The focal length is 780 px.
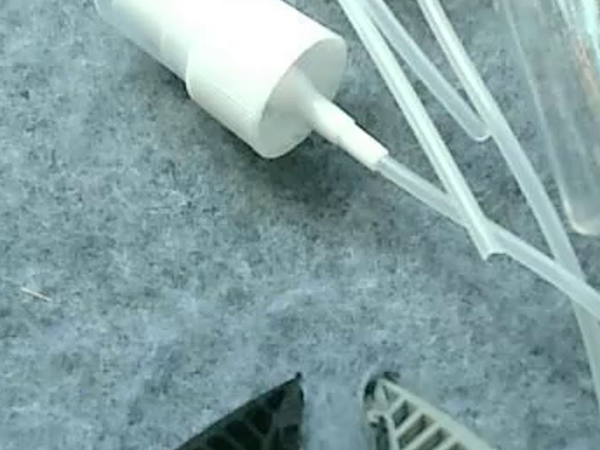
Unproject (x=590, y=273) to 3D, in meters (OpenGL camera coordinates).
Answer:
(0.048, -0.008, -0.130)

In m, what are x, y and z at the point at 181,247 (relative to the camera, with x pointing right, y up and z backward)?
(-0.022, -0.004, -0.145)

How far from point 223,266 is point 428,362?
41 millimetres

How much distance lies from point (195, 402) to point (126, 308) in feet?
0.072

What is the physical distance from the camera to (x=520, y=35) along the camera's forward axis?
138 mm

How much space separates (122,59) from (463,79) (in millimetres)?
64

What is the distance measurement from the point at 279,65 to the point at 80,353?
66 millimetres

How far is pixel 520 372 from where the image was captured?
0.129 metres

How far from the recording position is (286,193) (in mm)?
143

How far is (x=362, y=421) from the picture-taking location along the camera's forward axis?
0.132m

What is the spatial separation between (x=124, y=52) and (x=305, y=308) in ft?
0.197

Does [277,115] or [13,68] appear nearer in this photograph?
[277,115]

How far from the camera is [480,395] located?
130 mm

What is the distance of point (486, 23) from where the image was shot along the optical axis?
13.9 centimetres

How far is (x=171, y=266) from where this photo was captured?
5.72 inches

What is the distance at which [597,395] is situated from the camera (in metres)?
0.126

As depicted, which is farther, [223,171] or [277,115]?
[223,171]

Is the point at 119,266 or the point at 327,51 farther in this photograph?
the point at 119,266

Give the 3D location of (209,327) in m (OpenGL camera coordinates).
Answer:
(-0.016, -0.019, -0.142)

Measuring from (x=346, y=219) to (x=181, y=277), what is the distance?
0.106 feet

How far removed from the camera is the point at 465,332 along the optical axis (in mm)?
132
